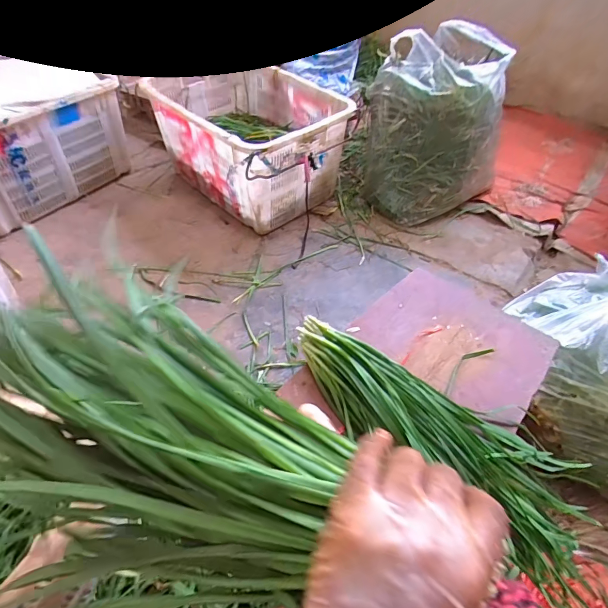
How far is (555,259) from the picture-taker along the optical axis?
4.469ft

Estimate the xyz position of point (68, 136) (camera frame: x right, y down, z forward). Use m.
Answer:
(-0.823, -0.585, 1.361)

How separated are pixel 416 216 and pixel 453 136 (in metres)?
0.29

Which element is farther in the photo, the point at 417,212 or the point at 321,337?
the point at 417,212

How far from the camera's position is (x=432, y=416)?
22.73 inches

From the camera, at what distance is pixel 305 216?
141.5 cm

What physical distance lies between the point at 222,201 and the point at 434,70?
83.7 centimetres

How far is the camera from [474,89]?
1.18 m

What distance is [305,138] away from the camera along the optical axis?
1.18 m

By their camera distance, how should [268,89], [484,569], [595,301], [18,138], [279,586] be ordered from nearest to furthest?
[484,569] → [279,586] → [595,301] → [18,138] → [268,89]

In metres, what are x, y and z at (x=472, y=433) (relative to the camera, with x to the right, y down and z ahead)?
(0.248, 0.192, 0.576)

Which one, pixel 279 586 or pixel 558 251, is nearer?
pixel 279 586

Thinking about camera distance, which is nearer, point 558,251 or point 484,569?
point 484,569

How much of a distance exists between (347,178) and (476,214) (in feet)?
1.76

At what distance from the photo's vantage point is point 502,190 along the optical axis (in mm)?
1565

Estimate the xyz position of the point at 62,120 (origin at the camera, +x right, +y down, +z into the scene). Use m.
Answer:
(-0.818, -0.621, 1.319)

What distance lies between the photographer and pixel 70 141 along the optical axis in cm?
137.8

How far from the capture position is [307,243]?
54.51 inches

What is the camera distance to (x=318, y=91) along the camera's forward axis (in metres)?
1.41

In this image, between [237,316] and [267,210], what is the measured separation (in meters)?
0.40

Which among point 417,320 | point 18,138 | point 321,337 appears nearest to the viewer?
point 321,337

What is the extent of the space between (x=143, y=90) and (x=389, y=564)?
1.62 m

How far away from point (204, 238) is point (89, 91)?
0.62 meters
